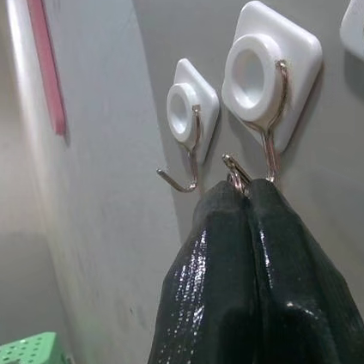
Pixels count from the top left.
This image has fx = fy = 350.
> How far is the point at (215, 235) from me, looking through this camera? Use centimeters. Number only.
6.8
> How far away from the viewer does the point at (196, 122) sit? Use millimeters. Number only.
165
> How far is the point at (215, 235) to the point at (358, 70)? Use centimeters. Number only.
5.7
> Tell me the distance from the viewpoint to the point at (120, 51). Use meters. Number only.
0.271
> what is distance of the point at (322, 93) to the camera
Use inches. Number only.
3.8
